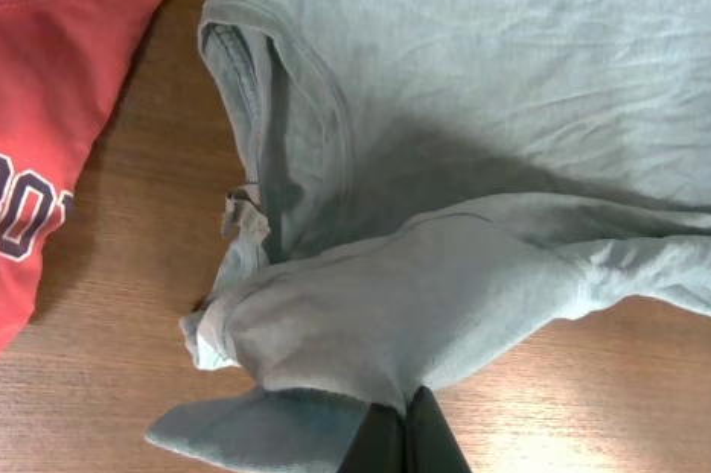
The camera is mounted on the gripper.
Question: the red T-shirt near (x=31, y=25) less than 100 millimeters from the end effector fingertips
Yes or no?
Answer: no

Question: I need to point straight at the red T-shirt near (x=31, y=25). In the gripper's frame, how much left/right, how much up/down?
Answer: 168 millimeters left, 62 millimeters up

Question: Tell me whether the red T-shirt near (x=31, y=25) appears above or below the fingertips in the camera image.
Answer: above

